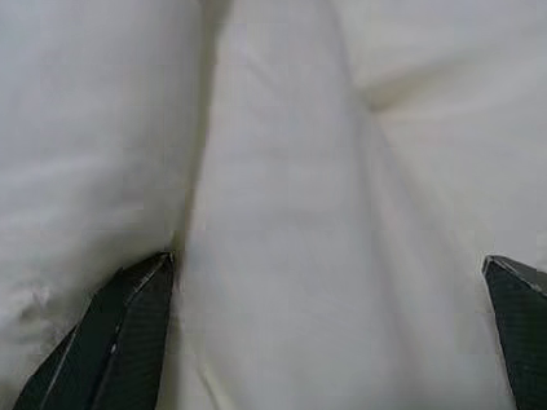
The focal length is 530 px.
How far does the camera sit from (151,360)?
0.089 meters

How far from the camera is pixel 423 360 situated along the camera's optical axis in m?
0.098

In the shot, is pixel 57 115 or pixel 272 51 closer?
pixel 57 115

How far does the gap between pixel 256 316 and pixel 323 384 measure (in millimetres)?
18

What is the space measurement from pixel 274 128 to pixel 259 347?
0.050m

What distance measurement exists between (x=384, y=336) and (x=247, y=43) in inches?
3.13

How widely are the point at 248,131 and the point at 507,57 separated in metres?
0.076

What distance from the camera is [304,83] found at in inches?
5.13

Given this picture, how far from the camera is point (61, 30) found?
0.339 ft

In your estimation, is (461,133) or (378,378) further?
(461,133)

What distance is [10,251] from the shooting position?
8.9cm

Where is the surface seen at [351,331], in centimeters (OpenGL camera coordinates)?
(1.4, -2.4, -9.7)

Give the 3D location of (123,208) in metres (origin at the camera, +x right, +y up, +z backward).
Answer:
(-0.026, -0.001, -0.093)

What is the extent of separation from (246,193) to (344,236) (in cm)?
2.3

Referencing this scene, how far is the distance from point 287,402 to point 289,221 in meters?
0.036

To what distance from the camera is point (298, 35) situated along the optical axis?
0.139m

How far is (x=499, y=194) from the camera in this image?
12.4cm

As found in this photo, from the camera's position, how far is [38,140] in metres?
0.096

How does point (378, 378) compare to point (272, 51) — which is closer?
point (378, 378)

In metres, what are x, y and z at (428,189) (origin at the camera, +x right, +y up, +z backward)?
(0.038, 0.004, -0.127)

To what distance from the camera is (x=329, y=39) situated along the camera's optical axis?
144mm
